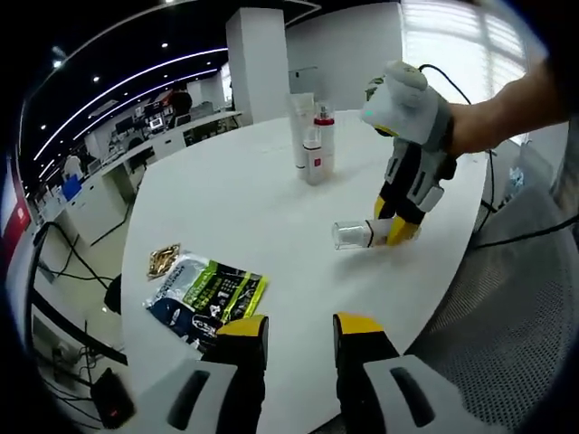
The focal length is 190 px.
### Which is the far one, pixel [307, 76] or pixel [413, 346]?
Pixel [307, 76]

### Which is the far one, pixel [349, 108] or pixel [218, 188]?
Pixel [349, 108]

### Which is the far one, pixel [406, 103] or pixel [412, 136]?
Pixel [412, 136]

